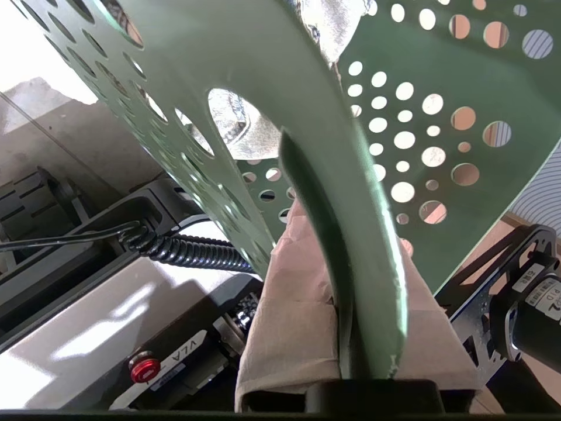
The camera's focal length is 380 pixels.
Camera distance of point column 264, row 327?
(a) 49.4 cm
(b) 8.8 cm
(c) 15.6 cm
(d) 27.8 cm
(b) 8.8 cm
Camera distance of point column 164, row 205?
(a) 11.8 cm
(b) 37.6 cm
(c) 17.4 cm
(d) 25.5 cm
(b) 37.6 cm
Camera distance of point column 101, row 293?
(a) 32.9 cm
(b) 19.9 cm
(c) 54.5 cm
(a) 32.9 cm
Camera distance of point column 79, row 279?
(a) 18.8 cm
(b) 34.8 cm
(b) 34.8 cm
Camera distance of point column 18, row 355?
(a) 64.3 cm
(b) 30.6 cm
(b) 30.6 cm
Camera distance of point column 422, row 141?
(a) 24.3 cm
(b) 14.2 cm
(a) 24.3 cm
